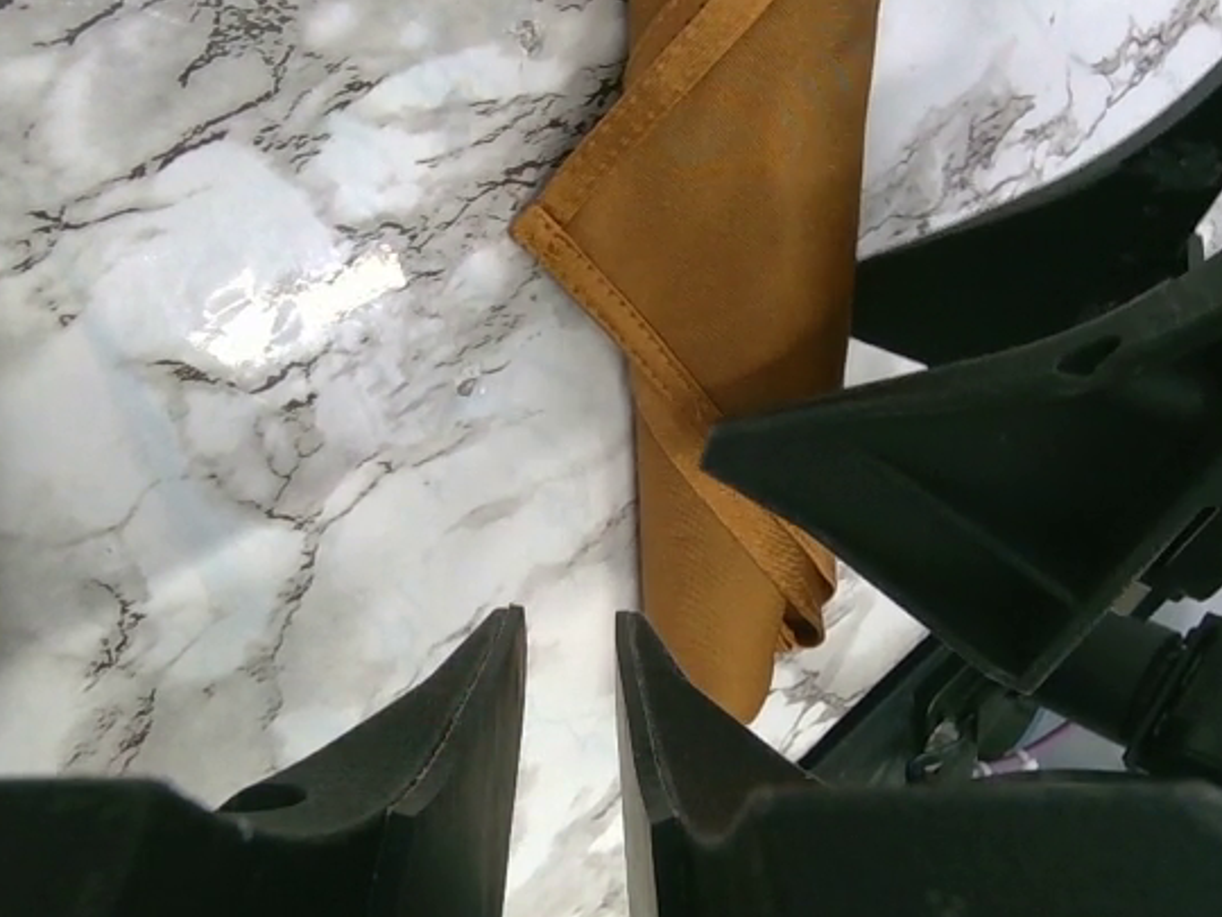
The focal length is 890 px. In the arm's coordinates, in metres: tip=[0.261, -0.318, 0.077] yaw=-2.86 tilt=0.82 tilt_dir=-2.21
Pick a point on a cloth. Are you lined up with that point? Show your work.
Cloth: at (698, 223)
Where the gripper would land if lowered vertically: (392, 517)
Error right in the picture ≈ 0.061 m
Error up in the picture ≈ 0.059 m
Picture right, in the arm's axes = (cos(yaw), sin(yaw)) = (cos(-2.86), sin(-2.86)) = (-0.961, -0.278)
Picture up, in the arm's axes = (-sin(yaw), cos(yaw)) = (0.278, -0.961)
Move = error right · picture right + error up · picture up = 0.061 · (-0.961, -0.278) + 0.059 · (0.278, -0.961) = (-0.042, -0.074) m
New position = tip + move = (0.261, -0.318) + (-0.042, -0.074) = (0.219, -0.392) m
Distance to move = √((-0.042)² + (-0.074)²) = 0.085 m
Lined up (within 0.02 m)? 0.085 ≥ 0.02, so no
